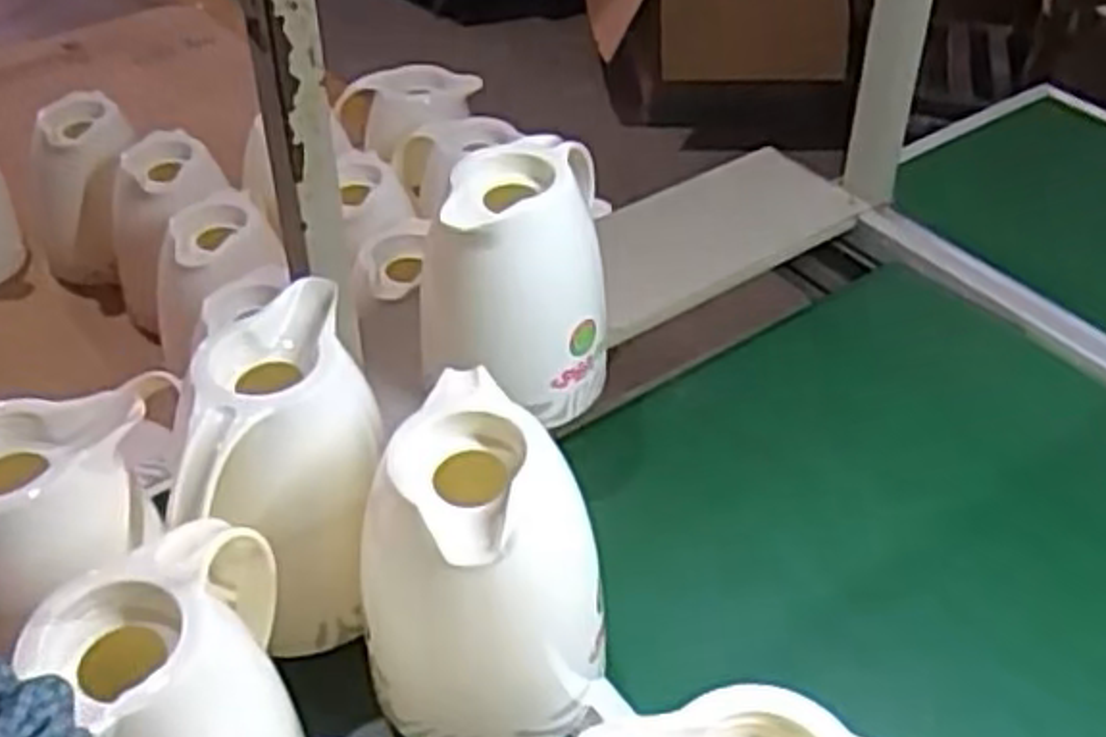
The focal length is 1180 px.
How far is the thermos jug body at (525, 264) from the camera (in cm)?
91.0
